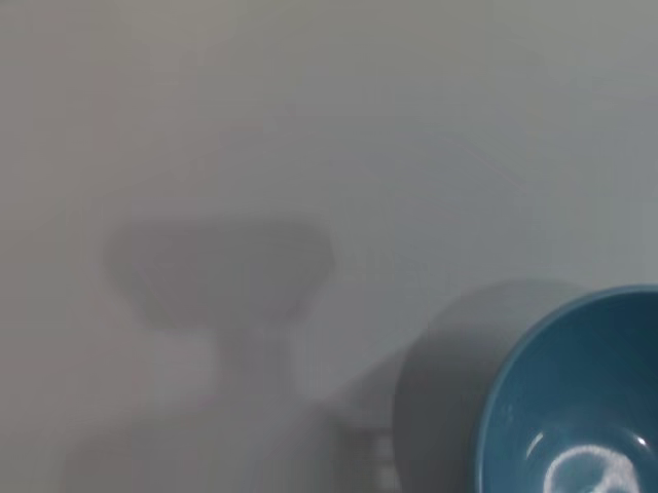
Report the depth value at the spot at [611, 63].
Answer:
approximately 35.1 centimetres
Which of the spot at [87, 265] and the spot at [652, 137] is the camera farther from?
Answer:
the spot at [652, 137]
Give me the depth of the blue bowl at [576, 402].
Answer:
approximately 25.4 centimetres
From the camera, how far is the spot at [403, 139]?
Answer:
approximately 32.1 centimetres
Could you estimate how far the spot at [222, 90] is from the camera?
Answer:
approximately 32.4 centimetres
